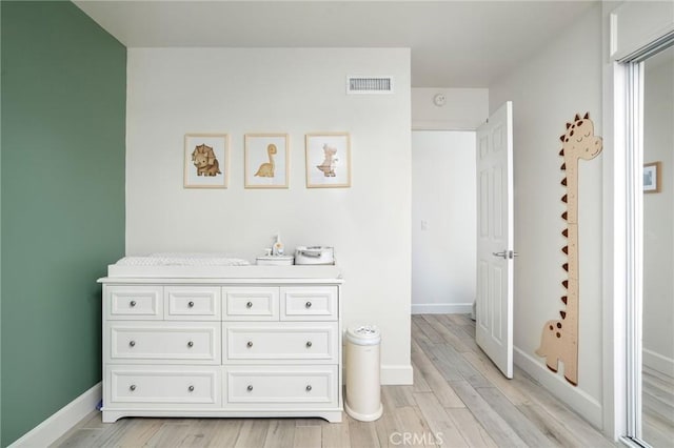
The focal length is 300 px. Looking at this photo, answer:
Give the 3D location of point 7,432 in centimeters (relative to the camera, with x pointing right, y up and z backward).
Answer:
(-164, -104, -151)

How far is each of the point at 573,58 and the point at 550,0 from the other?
453 mm

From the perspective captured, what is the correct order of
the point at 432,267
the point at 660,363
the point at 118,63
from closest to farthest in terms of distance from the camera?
the point at 660,363 → the point at 118,63 → the point at 432,267

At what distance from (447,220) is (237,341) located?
3.18 meters

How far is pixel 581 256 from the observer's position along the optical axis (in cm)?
201

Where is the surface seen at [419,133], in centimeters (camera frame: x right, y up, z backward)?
(112, 123, -411)

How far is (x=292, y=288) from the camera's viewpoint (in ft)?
6.21

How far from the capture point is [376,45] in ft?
7.65

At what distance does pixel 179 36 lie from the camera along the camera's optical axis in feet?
7.26

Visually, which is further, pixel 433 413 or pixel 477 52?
pixel 477 52

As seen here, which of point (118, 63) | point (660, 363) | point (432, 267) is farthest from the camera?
point (432, 267)

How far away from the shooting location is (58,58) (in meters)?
1.79

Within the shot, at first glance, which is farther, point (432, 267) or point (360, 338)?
point (432, 267)

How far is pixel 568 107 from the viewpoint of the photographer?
2146mm

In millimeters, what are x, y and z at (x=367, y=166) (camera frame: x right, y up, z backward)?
(235, 449, -2379)

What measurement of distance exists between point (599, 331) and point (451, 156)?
275 centimetres

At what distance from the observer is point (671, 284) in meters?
1.67

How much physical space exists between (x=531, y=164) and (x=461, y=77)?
106 cm

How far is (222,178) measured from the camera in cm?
237

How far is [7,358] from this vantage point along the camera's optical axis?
5.01 feet

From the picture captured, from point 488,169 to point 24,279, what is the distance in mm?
3338

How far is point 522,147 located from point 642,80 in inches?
36.5

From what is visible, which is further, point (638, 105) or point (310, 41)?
point (310, 41)
